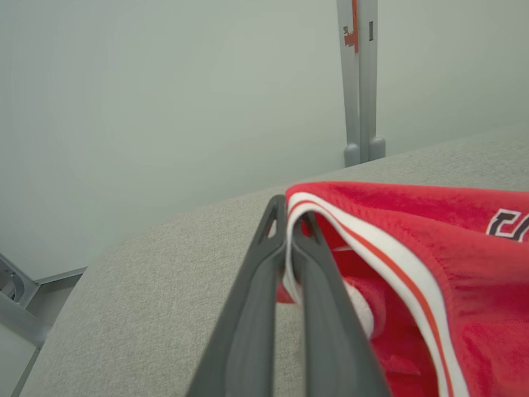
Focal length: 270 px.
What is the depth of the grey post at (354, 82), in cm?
62.7
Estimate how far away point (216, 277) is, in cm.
26.4
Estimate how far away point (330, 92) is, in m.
0.59
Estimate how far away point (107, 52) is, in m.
0.48
